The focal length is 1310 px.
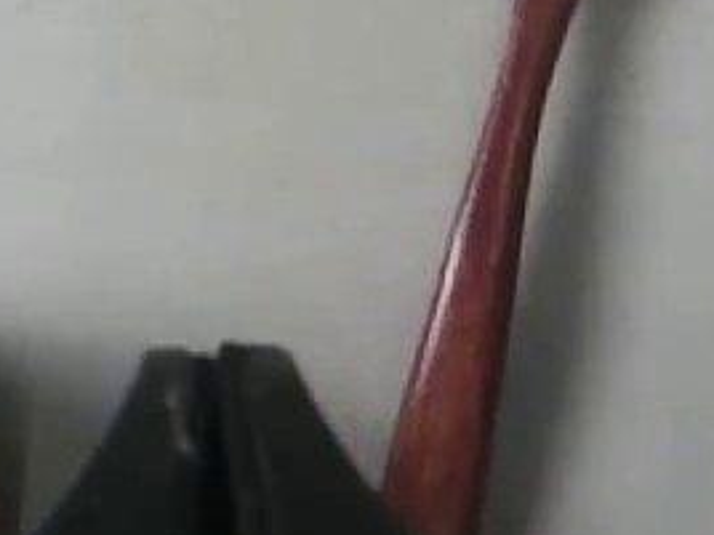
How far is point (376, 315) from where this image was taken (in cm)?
20.3

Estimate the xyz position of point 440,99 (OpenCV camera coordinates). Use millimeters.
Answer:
(13, -25, 199)

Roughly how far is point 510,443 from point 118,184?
71 millimetres

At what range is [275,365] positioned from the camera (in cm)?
11.3

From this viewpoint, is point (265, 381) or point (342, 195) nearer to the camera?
point (265, 381)

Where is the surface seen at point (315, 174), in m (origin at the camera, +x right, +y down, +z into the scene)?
(-0.006, -0.014, 0.203)

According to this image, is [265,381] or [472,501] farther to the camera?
[472,501]

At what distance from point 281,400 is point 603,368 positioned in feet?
0.34

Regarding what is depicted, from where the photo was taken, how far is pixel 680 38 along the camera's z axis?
19.4 centimetres

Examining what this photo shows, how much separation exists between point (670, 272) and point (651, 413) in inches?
0.80

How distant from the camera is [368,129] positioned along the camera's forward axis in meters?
0.20

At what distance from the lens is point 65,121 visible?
8.17 inches

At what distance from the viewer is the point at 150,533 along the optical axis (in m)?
0.09

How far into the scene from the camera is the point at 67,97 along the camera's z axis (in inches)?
8.15

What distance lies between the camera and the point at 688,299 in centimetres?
19.7

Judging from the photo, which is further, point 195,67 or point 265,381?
point 195,67

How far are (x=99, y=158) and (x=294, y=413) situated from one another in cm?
11.3

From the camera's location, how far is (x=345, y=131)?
0.20 m

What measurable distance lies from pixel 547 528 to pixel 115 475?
0.12 m

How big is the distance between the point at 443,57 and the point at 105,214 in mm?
59

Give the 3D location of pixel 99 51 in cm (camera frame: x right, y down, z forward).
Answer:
(-4.1, -3.4, 20.6)
